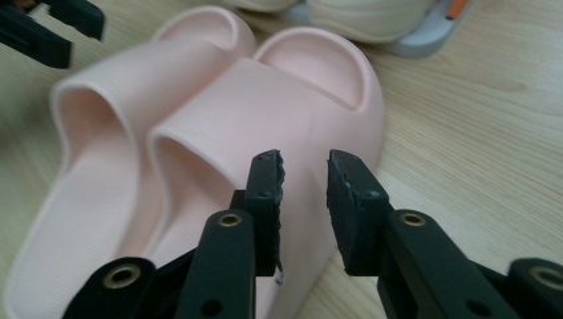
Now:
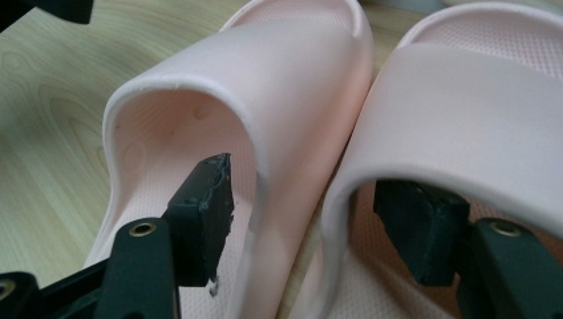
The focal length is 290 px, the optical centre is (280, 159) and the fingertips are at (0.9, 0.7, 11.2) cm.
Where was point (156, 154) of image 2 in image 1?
[97, 130]
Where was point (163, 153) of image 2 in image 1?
[103, 130]
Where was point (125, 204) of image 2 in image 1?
[75, 161]
